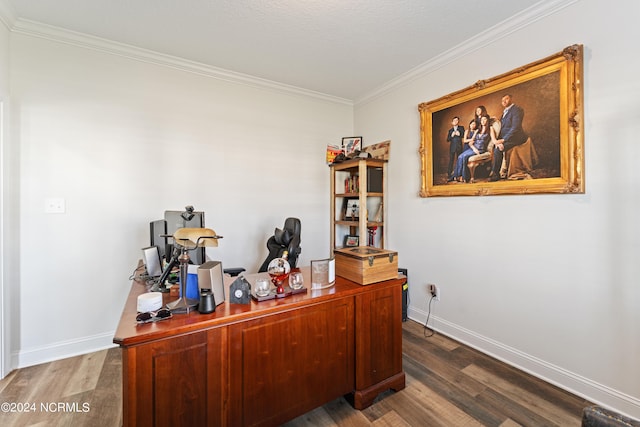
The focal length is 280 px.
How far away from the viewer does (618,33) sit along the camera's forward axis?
158 centimetres

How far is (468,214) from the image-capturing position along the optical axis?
2.37 metres

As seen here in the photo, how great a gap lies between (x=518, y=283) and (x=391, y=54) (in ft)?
7.18

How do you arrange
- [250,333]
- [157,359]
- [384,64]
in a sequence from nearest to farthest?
[157,359] < [250,333] < [384,64]

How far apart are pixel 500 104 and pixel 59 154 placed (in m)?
3.49

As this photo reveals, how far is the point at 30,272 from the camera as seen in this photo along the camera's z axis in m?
2.13

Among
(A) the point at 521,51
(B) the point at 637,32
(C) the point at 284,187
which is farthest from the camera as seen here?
(C) the point at 284,187

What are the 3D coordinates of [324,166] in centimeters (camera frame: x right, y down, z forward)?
(6, -60, 350)

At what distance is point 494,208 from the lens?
2182mm

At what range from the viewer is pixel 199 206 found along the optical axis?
2.73 metres

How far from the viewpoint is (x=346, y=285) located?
1.63 meters

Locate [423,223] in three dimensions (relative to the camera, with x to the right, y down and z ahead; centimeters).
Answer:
(104, 10, 278)

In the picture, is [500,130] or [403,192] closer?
[500,130]

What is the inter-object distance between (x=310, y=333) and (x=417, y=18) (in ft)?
7.41

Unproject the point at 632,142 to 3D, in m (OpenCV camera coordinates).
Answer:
(1.75, -0.40, 1.54)

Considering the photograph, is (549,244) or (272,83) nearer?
(549,244)

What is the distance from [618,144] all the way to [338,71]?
2244mm

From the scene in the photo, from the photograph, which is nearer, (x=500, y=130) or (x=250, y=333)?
(x=250, y=333)

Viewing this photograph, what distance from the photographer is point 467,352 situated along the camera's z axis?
2.28m

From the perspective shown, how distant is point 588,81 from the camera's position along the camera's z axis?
1696mm

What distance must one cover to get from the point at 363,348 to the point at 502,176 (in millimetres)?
1648

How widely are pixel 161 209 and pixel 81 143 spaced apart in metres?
0.78

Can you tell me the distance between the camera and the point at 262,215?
308cm
